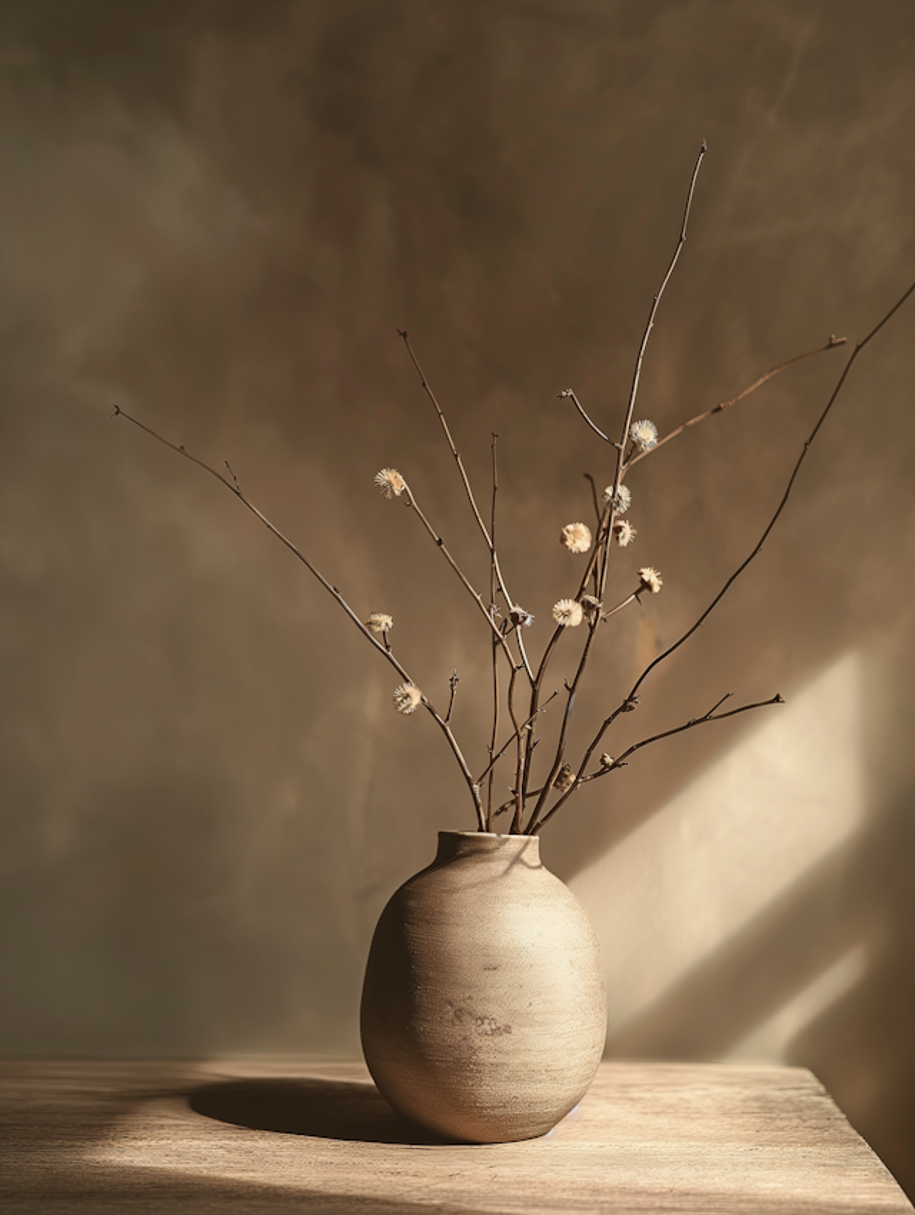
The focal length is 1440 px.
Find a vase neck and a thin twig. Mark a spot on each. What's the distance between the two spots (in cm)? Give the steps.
Vase neck: at (488, 846), depth ≈ 94.2 cm
Thin twig: at (612, 495), depth ≈ 93.6 cm
Difference in the image plane ≈ 24.2 cm
Depth difference = 94.2 - 93.6 = 0.6 cm
Distance = √(difference in the image plane² + depth difference²) = √(24.2² + 0.6²) = 24.2 cm
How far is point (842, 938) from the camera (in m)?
1.177
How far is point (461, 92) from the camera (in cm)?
127.5
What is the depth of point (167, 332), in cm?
128.5
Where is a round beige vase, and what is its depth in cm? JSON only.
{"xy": [485, 994], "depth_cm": 89.1}
